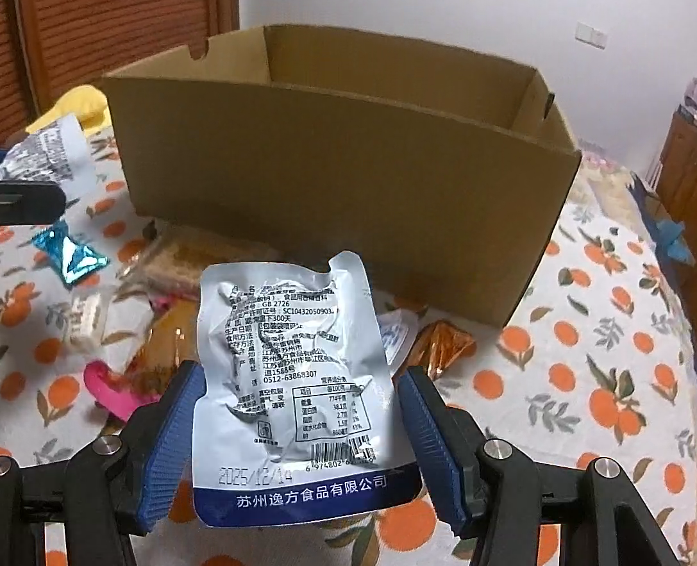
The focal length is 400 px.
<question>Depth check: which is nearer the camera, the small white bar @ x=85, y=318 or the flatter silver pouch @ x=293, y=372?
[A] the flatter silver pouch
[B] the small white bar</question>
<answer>A</answer>
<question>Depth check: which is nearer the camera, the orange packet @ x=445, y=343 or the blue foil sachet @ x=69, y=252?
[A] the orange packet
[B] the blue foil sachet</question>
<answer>A</answer>
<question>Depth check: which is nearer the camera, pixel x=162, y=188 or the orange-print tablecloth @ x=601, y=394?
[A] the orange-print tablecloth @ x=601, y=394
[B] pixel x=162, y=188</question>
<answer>A</answer>
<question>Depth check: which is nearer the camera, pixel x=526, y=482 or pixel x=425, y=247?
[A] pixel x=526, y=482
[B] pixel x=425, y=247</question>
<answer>A</answer>
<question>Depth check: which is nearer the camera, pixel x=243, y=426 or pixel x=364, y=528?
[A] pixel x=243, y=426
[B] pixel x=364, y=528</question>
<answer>A</answer>
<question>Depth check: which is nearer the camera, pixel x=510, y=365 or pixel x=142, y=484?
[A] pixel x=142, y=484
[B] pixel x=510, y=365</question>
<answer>A</answer>
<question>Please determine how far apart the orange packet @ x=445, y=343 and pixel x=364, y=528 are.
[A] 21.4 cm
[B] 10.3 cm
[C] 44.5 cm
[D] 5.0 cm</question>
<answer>B</answer>
